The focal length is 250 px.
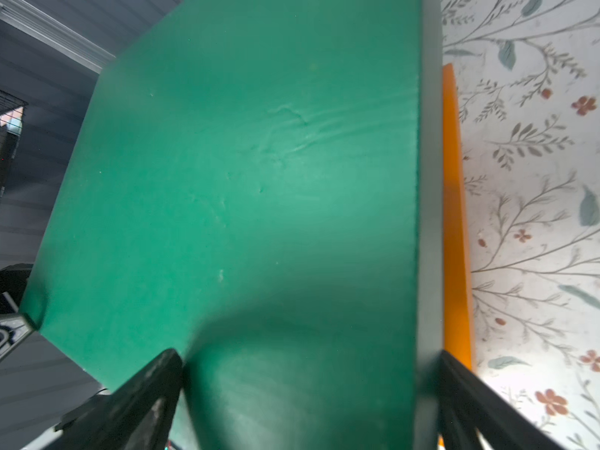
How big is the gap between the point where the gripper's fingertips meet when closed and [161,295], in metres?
0.070

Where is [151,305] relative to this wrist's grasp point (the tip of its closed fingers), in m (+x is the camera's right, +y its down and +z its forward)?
(-0.071, -0.016, 0.021)

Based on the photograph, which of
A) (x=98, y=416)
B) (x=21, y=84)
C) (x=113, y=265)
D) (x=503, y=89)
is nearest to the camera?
(x=98, y=416)

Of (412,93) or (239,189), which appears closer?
(412,93)

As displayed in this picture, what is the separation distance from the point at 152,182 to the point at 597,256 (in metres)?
0.345

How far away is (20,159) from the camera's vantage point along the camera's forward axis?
23.22 inches

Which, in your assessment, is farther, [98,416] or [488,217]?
[488,217]

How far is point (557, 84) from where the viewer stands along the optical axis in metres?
0.238

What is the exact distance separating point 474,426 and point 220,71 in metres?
0.168

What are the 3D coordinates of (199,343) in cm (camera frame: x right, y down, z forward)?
(-3.6, 4.0, 9.3)

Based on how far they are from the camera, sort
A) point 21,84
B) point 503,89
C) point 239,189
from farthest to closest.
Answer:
point 21,84 → point 503,89 → point 239,189

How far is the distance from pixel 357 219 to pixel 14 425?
892mm

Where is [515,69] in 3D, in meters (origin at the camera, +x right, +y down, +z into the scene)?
(0.232, -0.155, 0.261)

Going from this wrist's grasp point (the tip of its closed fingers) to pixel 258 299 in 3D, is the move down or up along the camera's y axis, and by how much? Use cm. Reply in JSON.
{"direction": "up", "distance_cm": 2.6}

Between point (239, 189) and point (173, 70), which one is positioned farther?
point (173, 70)

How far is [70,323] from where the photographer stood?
17.1 centimetres

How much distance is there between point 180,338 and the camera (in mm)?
99

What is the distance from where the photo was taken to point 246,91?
11.0cm

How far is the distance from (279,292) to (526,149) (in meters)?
0.302

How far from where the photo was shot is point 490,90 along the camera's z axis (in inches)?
10.69

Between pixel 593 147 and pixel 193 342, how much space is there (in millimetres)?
344

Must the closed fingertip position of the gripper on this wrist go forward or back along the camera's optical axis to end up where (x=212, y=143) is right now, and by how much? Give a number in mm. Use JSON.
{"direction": "forward", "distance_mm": 20}

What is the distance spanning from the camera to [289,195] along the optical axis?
0.086 m

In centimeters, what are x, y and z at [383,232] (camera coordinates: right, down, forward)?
(2.3, 0.2, 6.7)

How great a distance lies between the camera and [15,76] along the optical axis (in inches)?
23.19

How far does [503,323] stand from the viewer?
236 mm

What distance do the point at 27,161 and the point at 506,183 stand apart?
910mm
